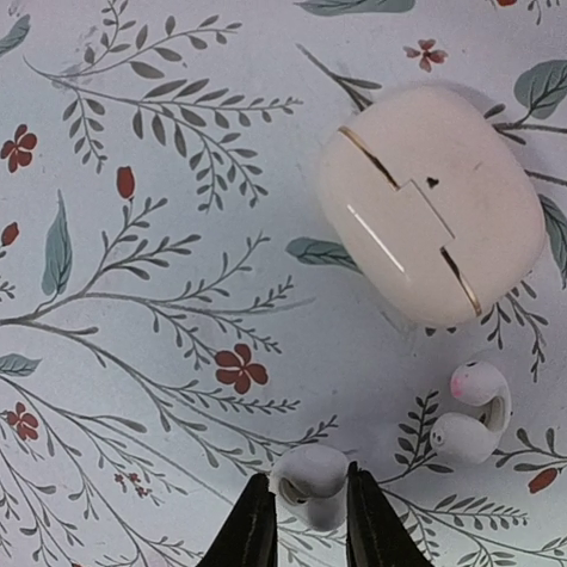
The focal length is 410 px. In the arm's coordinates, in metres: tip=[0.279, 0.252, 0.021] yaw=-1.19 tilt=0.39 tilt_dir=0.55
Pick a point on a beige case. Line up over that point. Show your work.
Beige case: pixel (429, 199)
Going straight down, the gripper lands at: (312, 466)
Offset right in the picture ≈ 0.026 m
Offset up in the picture ≈ 0.068 m
Picture right, in the arm's axes = (cos(yaw), sin(yaw)) = (cos(-1.19), sin(-1.19)) = (0.372, -0.928)
Picture up, in the arm's axes = (-sin(yaw), cos(yaw)) = (0.928, 0.372)
Move = offset right × picture right + offset up × picture up = 0.026 × (0.372, -0.928) + 0.068 × (0.928, 0.372) = (0.073, 0.001) m
Target = tip + move = (0.279, 0.252) + (0.073, 0.001) = (0.352, 0.253) m
Length of the move = √(0.073² + 0.001²) = 0.073 m
Lined up before moving (within 0.02 m)? 0.073 ≥ 0.02, so no
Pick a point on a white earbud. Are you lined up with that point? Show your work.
White earbud: pixel (461, 438)
Going straight down, the gripper lands at: (312, 466)
Offset right in the picture ≈ 0.039 m
Offset up in the picture ≈ 0.010 m
Picture right, in the arm's axes = (cos(yaw), sin(yaw)) = (cos(-1.19), sin(-1.19)) = (0.372, -0.928)
Picture up, in the arm's axes = (-sin(yaw), cos(yaw)) = (0.928, 0.372)
Move = offset right × picture right + offset up × picture up = 0.039 × (0.372, -0.928) + 0.010 × (0.928, 0.372) = (0.024, -0.032) m
Target = tip + move = (0.279, 0.252) + (0.024, -0.032) = (0.303, 0.220) m
Length of the move = √(0.024² + (-0.032)²) = 0.040 m
Lined up (within 0.02 m)? 0.040 ≥ 0.02, so no
